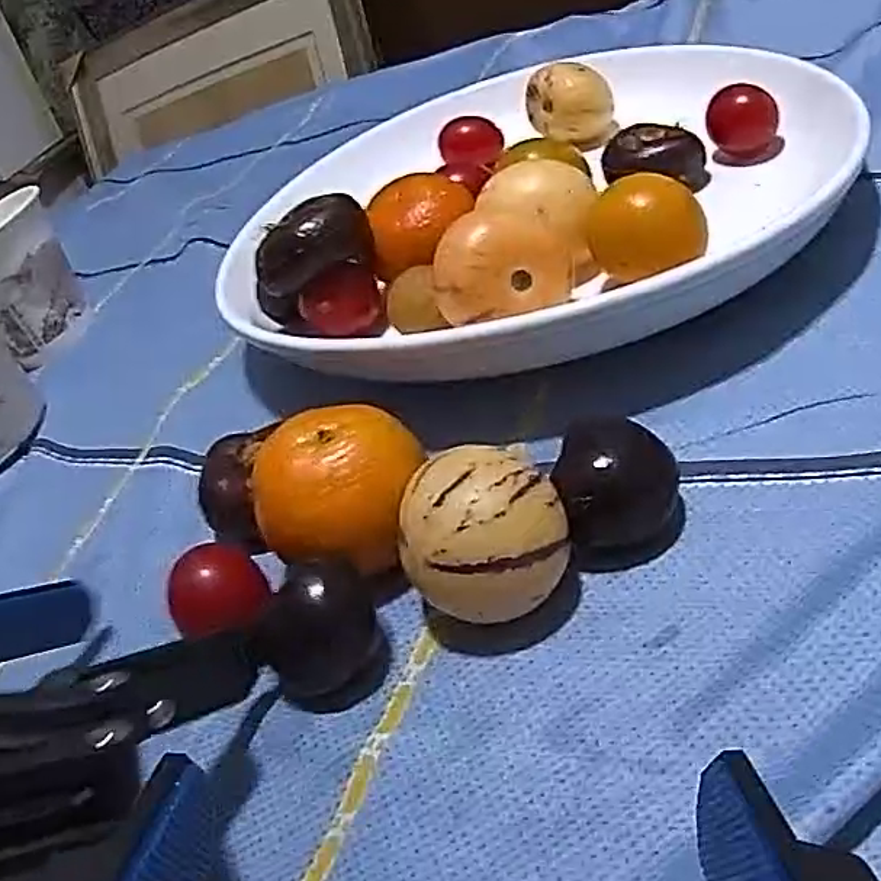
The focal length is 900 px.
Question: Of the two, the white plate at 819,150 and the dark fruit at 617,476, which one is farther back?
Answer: That's the white plate.

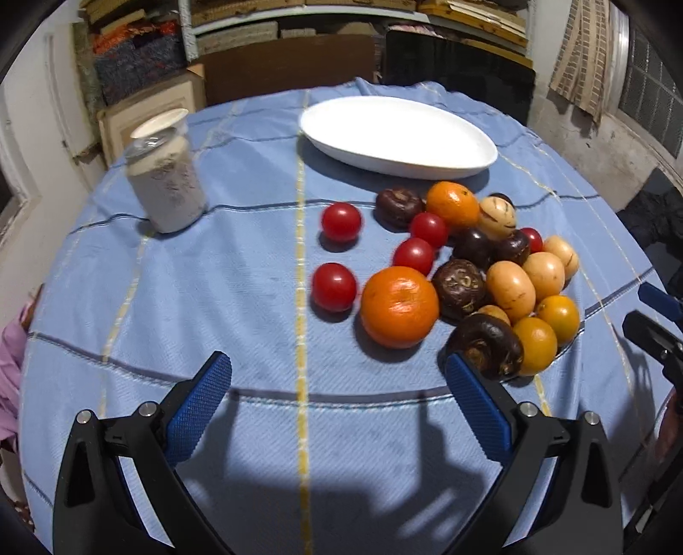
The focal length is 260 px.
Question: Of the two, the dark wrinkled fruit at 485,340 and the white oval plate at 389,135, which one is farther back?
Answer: That's the white oval plate.

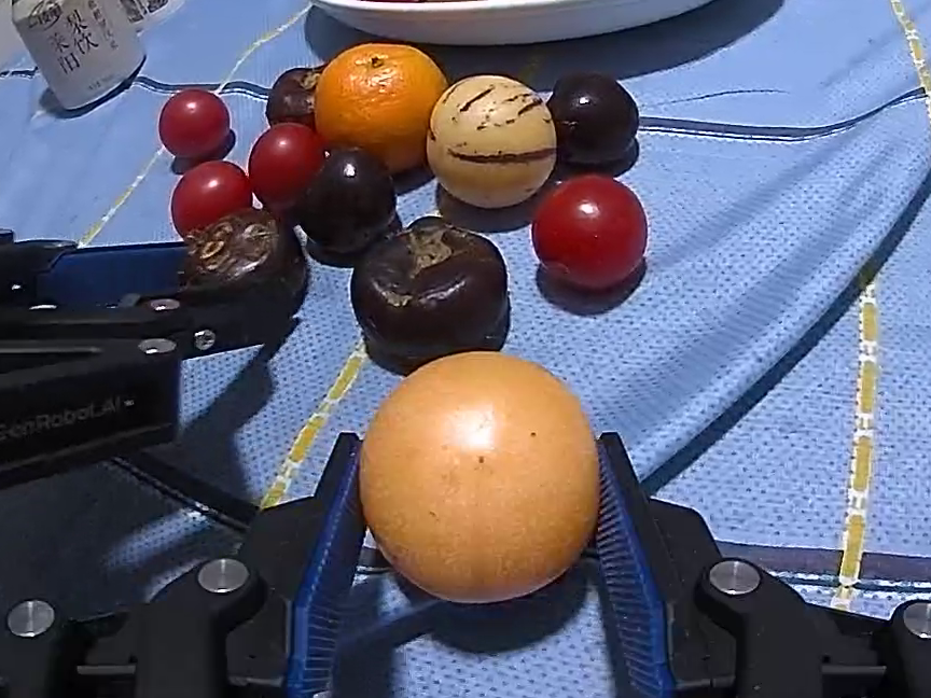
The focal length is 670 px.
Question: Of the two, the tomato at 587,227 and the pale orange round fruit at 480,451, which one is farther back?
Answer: That's the tomato.

